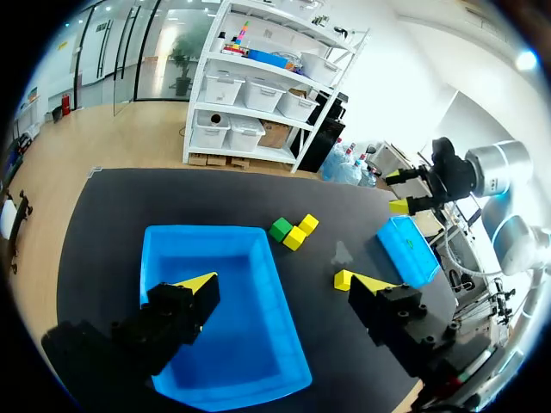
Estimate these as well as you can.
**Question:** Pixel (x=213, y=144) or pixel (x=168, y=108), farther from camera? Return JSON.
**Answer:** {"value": "pixel (x=168, y=108)"}

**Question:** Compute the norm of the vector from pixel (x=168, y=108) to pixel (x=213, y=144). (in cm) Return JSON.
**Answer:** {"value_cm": 144.1}

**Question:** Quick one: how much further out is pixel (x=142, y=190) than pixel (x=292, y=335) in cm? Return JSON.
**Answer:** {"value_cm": 10.4}

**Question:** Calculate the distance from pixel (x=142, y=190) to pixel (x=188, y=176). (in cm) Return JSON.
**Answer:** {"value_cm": 11.1}

